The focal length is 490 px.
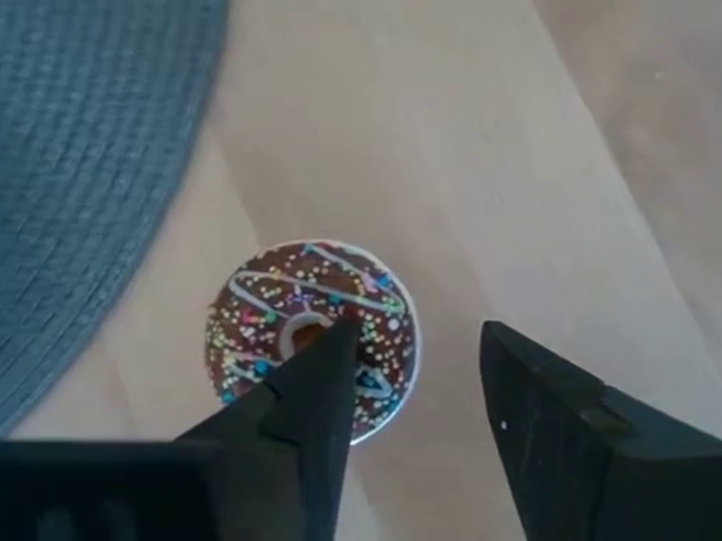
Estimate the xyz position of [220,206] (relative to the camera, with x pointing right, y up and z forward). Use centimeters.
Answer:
(-3.7, 1.7, 13.2)

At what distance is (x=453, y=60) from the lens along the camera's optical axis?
0.131 m

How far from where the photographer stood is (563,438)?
6.8cm

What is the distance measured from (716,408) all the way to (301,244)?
111 millimetres

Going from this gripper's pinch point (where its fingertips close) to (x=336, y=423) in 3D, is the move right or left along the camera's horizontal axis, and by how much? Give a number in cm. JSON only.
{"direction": "left", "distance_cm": 1.8}

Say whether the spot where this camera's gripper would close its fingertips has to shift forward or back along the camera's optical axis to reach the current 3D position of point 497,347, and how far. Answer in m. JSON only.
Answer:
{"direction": "back", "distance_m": 0.017}

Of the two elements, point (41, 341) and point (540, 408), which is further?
point (41, 341)

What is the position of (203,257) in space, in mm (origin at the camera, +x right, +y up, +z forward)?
(-42, 3, 131)

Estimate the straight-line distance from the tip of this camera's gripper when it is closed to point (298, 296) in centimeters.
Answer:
3.1

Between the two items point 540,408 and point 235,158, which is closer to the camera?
point 540,408

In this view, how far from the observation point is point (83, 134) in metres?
0.135

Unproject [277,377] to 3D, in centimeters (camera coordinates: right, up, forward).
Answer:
(-1.3, -1.7, 7.6)

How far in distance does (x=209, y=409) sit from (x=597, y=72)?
136 mm

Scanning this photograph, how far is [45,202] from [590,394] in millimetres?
139

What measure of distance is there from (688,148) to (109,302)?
0.518ft

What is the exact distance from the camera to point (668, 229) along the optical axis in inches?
4.87

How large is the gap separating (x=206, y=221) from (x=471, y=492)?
0.098m

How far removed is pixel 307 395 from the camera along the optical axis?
69 millimetres

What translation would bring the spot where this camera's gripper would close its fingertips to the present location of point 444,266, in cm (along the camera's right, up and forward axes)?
(0.8, 1.9, 1.8)

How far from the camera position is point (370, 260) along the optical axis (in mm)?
112

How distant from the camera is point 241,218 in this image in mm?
131

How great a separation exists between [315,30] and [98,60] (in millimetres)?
60

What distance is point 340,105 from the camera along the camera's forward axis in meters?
0.132

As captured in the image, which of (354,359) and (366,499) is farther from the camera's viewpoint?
(366,499)

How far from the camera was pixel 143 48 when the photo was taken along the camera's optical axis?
135mm
